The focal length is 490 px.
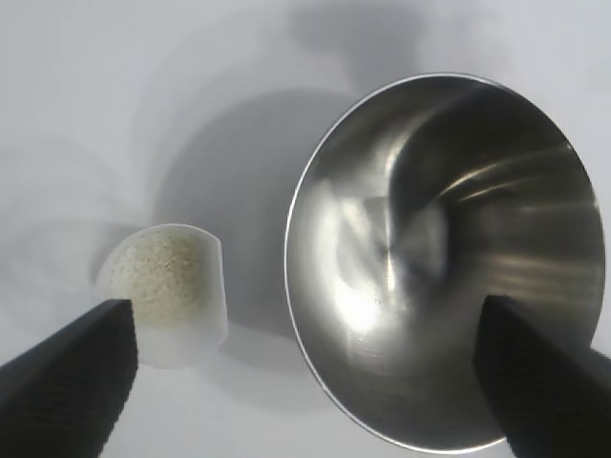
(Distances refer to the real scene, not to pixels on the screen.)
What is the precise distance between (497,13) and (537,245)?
0.675ft

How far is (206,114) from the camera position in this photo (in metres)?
0.335

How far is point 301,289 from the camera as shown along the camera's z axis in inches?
13.55

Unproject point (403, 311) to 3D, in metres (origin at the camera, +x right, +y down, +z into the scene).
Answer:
(0.067, 0.070, 0.362)

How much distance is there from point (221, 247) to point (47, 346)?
0.241 m

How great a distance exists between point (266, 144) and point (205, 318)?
12.7cm

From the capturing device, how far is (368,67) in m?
0.376

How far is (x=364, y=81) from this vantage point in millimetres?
374

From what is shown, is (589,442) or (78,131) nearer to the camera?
(589,442)

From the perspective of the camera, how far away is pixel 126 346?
0.117 m

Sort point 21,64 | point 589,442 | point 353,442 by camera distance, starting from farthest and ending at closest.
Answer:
point 353,442, point 21,64, point 589,442

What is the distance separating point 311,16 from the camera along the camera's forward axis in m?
0.363

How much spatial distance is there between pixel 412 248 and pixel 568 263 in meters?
0.103

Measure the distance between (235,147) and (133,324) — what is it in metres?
0.232

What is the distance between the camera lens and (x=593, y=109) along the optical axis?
442 mm

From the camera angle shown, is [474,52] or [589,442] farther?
[474,52]

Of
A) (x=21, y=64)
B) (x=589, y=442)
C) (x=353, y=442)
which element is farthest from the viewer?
(x=353, y=442)

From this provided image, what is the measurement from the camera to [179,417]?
32.4cm

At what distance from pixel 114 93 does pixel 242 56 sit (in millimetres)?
89

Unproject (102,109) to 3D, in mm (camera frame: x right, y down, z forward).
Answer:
(-132, -68, 313)

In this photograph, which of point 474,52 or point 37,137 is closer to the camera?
point 37,137

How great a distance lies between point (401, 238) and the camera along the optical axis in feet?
1.208

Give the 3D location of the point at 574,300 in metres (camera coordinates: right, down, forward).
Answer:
(0.166, 0.053, 0.315)
